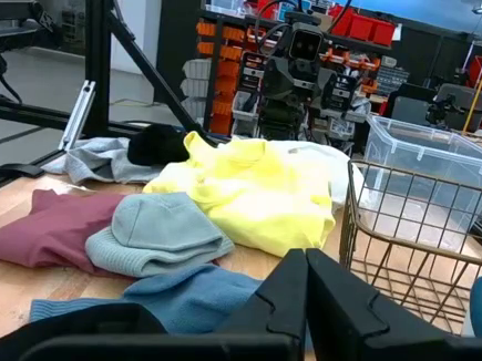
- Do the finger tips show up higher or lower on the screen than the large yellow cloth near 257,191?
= lower
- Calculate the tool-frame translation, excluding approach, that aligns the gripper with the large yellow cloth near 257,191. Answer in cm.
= left by 2.4, down by 9.4
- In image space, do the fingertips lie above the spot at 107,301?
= yes
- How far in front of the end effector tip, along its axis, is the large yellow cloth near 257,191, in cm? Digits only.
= 33.9
